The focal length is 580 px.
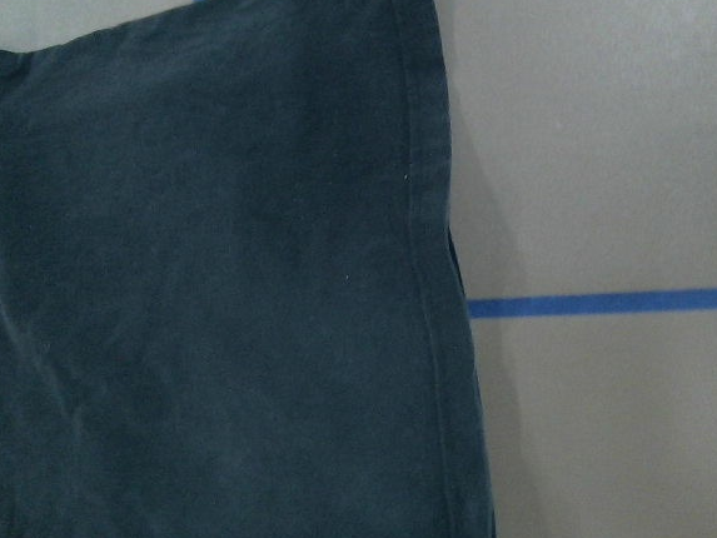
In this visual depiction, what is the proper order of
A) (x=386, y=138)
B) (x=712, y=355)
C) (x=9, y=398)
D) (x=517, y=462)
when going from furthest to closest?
(x=9, y=398), (x=386, y=138), (x=517, y=462), (x=712, y=355)

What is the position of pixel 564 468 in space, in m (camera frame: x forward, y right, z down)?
(0.274, 0.098, 0.095)

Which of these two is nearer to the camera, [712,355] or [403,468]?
[712,355]

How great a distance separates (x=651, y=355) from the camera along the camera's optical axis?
0.263 metres

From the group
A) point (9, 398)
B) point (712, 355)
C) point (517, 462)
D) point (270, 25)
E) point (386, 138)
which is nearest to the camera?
point (712, 355)

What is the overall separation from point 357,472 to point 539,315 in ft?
0.401

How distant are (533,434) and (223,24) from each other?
0.290 m

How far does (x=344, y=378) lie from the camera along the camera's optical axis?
30.5 centimetres

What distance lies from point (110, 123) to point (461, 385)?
0.272m

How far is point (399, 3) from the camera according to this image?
1.021ft

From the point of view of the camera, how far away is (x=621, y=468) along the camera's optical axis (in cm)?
26.6

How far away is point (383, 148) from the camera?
0.306 meters

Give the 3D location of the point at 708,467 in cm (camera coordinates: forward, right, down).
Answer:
(25.3, 15.5, 8.8)

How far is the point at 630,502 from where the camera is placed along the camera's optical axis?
0.866ft

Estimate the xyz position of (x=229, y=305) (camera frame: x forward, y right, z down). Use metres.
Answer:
(0.333, -0.074, 0.021)

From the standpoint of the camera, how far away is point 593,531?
0.882 feet

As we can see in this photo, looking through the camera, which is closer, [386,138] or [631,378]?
[631,378]

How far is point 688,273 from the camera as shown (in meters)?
0.259

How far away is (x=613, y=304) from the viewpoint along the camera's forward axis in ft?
0.884

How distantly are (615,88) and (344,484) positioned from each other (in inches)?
9.41

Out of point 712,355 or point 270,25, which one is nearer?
point 712,355

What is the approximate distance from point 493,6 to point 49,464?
381 millimetres

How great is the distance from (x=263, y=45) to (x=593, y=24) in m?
0.179
